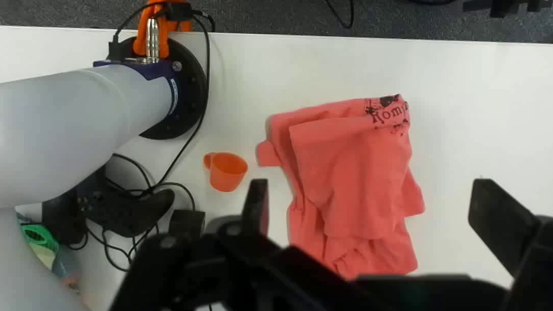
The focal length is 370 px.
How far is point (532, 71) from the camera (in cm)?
55.4
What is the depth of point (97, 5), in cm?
127.5
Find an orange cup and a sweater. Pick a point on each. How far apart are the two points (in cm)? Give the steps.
Orange cup: pixel (227, 172), depth ≈ 58.7 cm
Sweater: pixel (350, 173), depth ≈ 55.5 cm
Offset across the image ≈ 18.8 cm
Depth offset = 58.7 − 55.5 = 3.2 cm
Distance = √(offset across the image² + depth offset²) = √(18.8² + 3.2²) = 19.1 cm
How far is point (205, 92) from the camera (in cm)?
56.8
